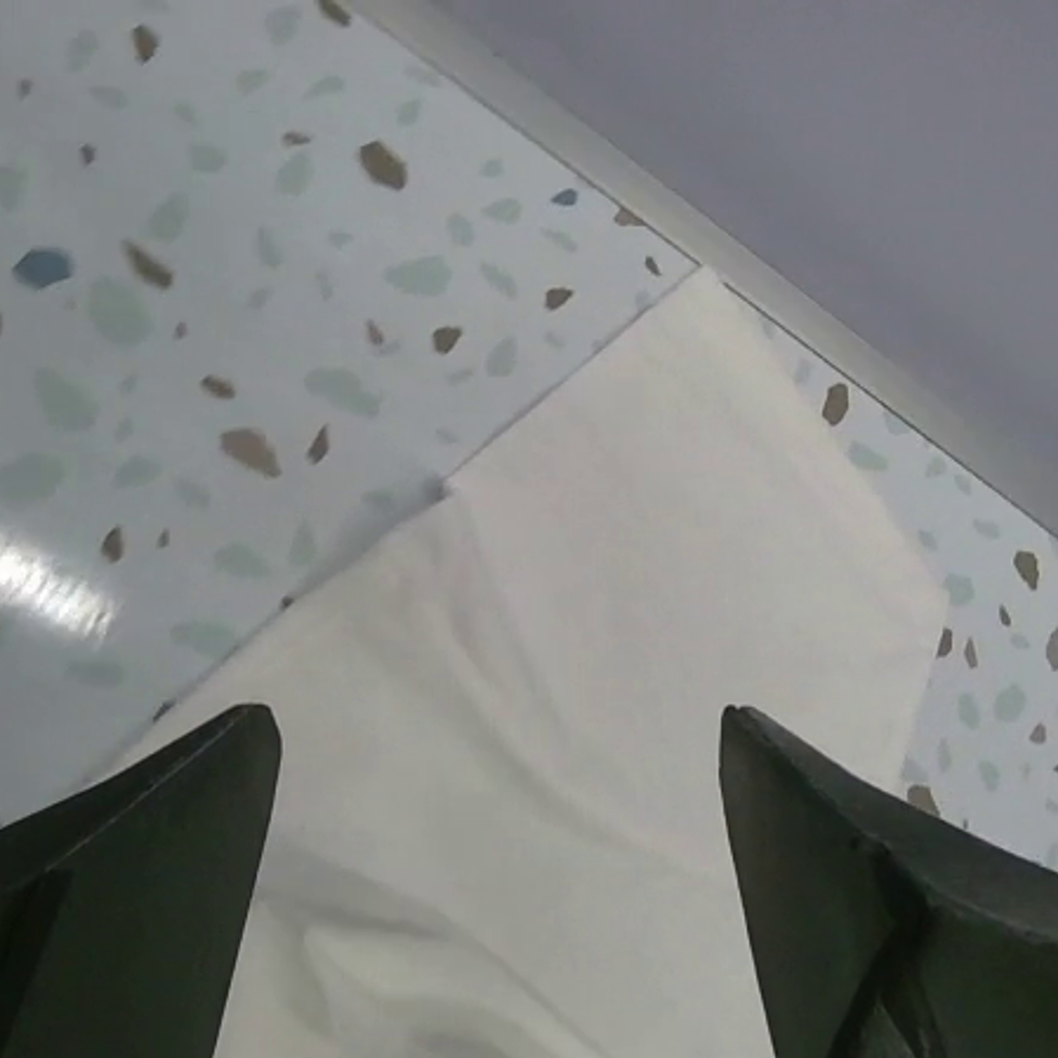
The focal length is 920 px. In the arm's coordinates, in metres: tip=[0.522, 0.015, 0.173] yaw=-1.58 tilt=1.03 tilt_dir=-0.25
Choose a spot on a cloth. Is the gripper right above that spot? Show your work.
Cloth: pixel (496, 931)
Going straight down, the gripper lands at: (327, 716)
Error right in the image ≈ 0.059 m
Error up in the image ≈ -0.071 m
Image right, in the arm's axes = (cos(yaw), sin(yaw)) = (cos(-1.58), sin(-1.58)) = (-0.009, -1.000)
Image up, in the arm's axes = (-sin(yaw), cos(yaw)) = (1.000, -0.009)
Move = error right × image right + error up × image up = 0.059 × (-0.009, -1.000) + (-0.071) × (1.000, -0.009) = (-0.072, -0.058) m
Target = tip + move = (0.522, 0.015) + (-0.072, -0.058) = (0.450, -0.043) m
Length of the move = √((-0.072)² + (-0.058)²) = 0.092 m
Lined up (within 0.02 m)? 0.092 ≥ 0.02, so no
